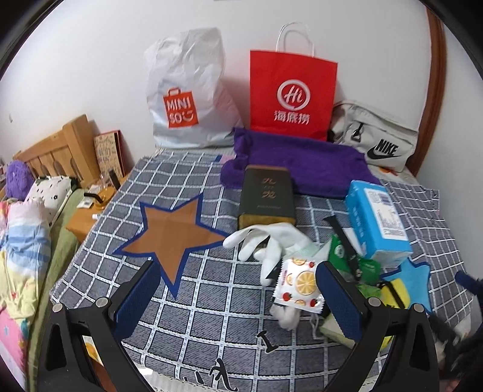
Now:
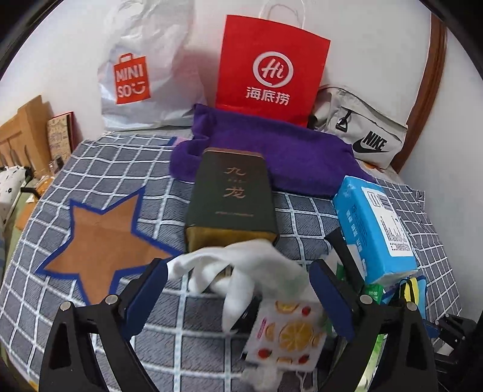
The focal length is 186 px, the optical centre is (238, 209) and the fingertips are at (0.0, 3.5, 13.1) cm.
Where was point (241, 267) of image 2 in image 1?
[273, 235]
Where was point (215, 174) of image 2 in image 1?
[255, 183]
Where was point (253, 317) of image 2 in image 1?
[279, 269]
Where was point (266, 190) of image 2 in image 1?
[289, 193]
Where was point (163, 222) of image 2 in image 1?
[219, 217]
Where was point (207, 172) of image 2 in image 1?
[249, 182]
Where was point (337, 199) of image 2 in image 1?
[347, 199]
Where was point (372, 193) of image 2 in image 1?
[374, 193]
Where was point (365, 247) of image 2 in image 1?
[364, 233]
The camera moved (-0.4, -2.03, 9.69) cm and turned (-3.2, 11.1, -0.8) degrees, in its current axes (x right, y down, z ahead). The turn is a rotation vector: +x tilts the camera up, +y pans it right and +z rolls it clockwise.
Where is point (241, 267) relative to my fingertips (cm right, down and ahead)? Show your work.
Match in image 1: (273, 235)
Lens distortion: small
Corrected for the turn = (273, 235) rotated by (3.2, -11.1, 0.8) degrees = (236, 224)
Shift in y = 224 - 267 = -43 px
Pixels from centre = 224 - 209 = 15 px
Depth = (focal length * move down - pixels from centre * move ahead) / shift = (186 * (-2.03) - 15 * 9.69) / (-43) = (-377.58 - 145.35) / (-43) = -522.93 / (-43) = 12.2 cm
Right of the camera = (x - centre x) * depth / focal length = (241 - 238) * 12.2 / 186 = 0.2 cm
Down from the camera = (y - centre y) * depth / focal length = (267 - 209) * 12.2 / 186 = 3.8 cm
Offset = (right, down, depth) - fingertips = (0.2, 3.8, 12.2) - (0.0, 3.5, 13.1) = (0.2, 0.3, -0.9) cm
Is that point where the fingertips would close? yes
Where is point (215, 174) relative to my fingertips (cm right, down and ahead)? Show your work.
Match in image 1: (255, 183)
Lens distortion: small
Corrected for the turn = (255, 183) rotated by (3.2, -11.1, 0.8) degrees = (219, 172)
Shift in x = 219 - 215 = 4 px, too small to triangulate
Depth: about 18.3 cm
Right of the camera = (x - centre x) * depth / focal length = (215 - 238) * 18.3 / 186 = -2.3 cm
Down from the camera = (y - centre y) * depth / focal length = (174 - 209) * 18.3 / 186 = -3.4 cm
Offset = (right, down, depth) - fingertips = (-2.3, -3.4, 18.3) - (0.0, 3.5, 13.1) = (-2.3, -6.9, 5.2) cm
Is that point where the fingertips would close? no
